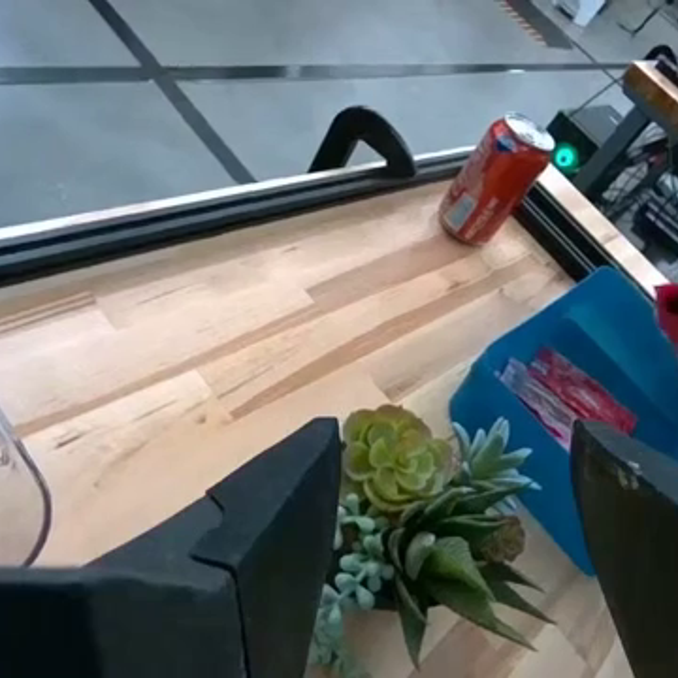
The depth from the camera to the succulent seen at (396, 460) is 32.1cm.
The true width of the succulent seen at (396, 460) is 6.1cm.
